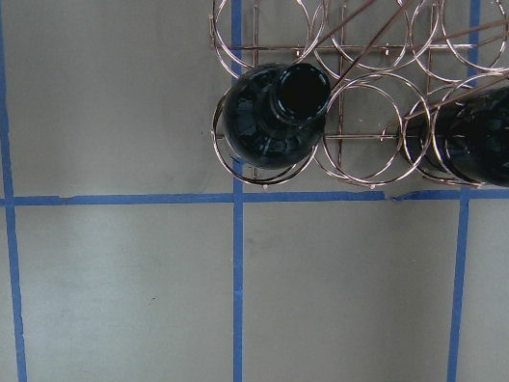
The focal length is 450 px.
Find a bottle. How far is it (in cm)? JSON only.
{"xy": [275, 108], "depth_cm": 21.6}
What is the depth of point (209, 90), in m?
0.456
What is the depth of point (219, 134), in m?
0.461
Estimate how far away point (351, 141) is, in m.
0.460
